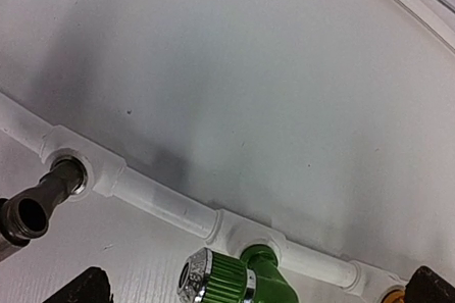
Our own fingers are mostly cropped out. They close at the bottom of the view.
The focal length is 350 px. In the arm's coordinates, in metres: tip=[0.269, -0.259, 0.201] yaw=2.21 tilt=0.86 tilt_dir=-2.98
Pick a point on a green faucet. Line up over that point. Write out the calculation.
Green faucet: pixel (221, 287)
Where the gripper would land: (148, 238)
Offset right in the picture ≈ 0.016 m
Offset up in the picture ≈ -0.015 m
Picture right, in the arm's axes = (cos(yaw), sin(yaw)) = (cos(2.21), sin(2.21)) = (-0.597, 0.803)
Picture up, in the arm's axes = (-sin(yaw), cos(yaw)) = (-0.803, -0.597)
Move = offset right · picture right + offset up · picture up = 0.016 · (-0.597, 0.803) + (-0.015) · (-0.803, -0.597) = (0.002, 0.022) m
Goal = tip + move = (0.269, -0.259) + (0.002, 0.022) = (0.271, -0.237) m
Length of the move = √(0.002² + 0.022²) = 0.022 m
Lined up to begin with (within 0.02 m)? 0.022 ≥ 0.02, so no
